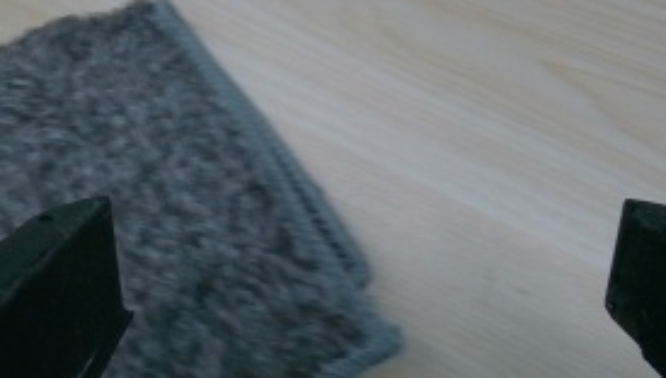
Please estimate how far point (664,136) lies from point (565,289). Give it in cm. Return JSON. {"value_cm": 7.0}
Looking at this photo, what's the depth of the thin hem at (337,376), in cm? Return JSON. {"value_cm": 14.0}
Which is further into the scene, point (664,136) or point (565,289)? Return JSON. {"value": "point (664,136)"}
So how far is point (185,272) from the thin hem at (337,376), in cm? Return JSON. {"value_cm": 5.3}
